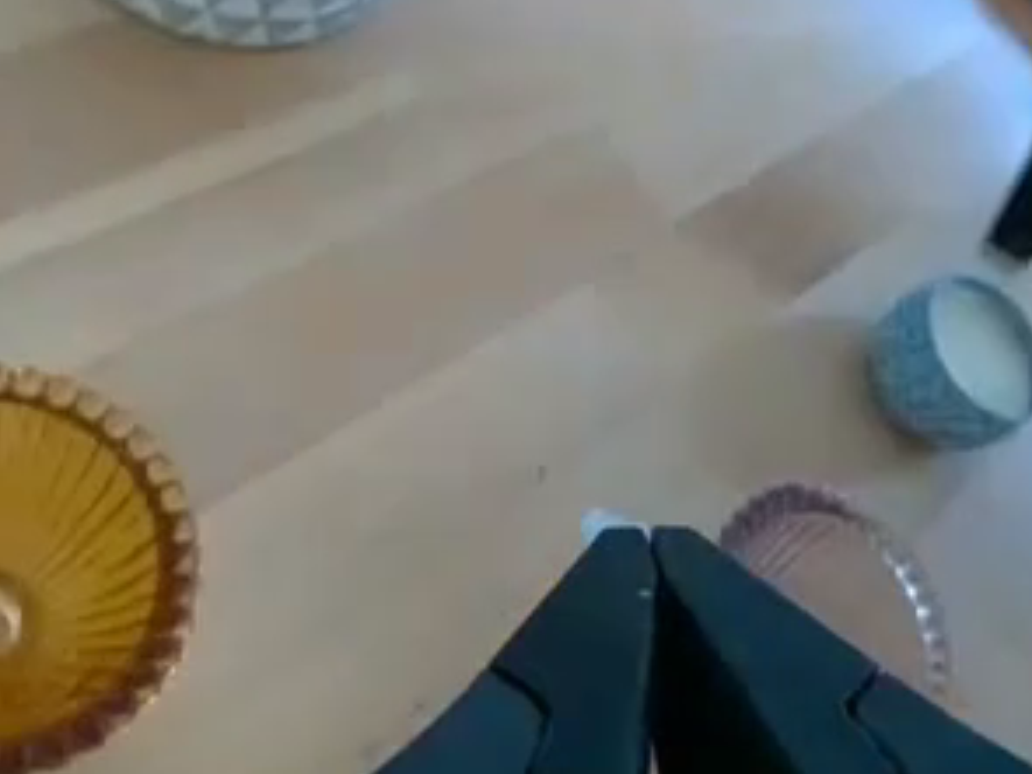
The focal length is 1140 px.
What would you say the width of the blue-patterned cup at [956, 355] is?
5.8 centimeters
